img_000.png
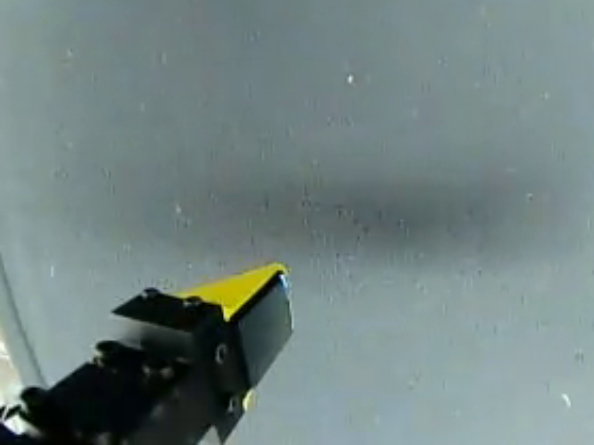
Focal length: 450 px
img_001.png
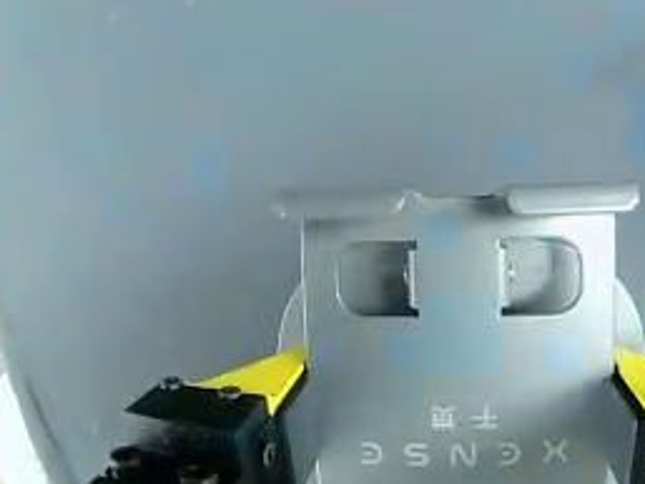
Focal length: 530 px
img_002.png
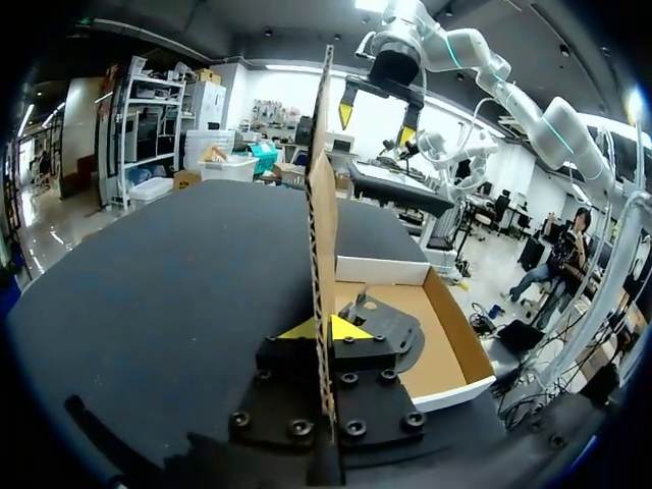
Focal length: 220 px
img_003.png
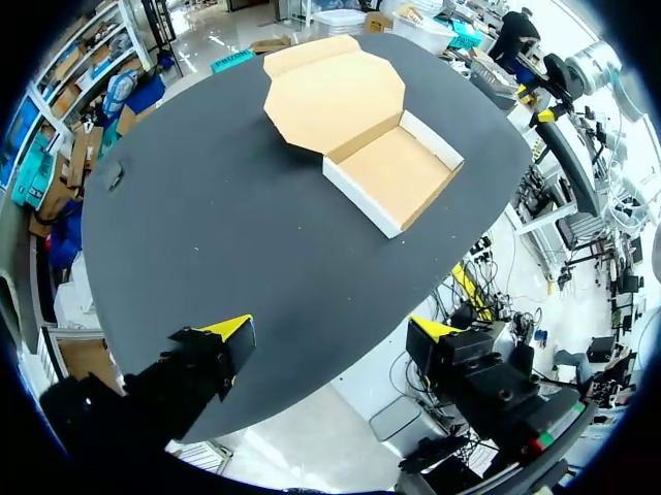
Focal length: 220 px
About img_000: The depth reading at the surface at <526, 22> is 117 mm.
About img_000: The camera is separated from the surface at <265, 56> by 141 mm.
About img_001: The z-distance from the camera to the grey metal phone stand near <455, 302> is 90 mm.
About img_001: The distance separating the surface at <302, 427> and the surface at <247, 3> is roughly 248 mm.
